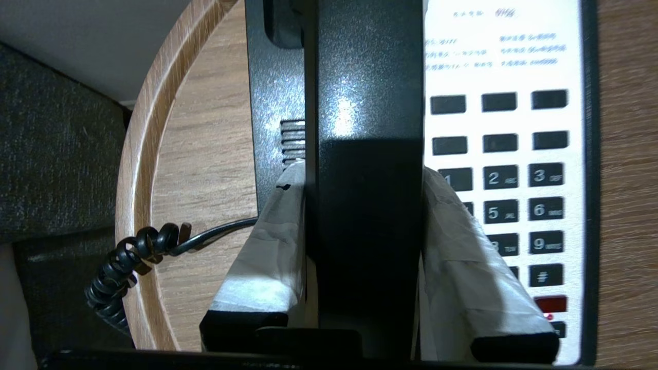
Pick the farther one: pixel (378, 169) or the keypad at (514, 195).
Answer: keypad at (514, 195)
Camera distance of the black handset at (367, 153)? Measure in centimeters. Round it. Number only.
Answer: 11
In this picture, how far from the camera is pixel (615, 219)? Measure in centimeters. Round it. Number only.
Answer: 20
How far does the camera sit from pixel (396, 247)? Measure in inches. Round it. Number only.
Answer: 4
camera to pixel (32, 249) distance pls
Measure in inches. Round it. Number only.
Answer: 18
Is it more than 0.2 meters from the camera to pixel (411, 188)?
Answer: no
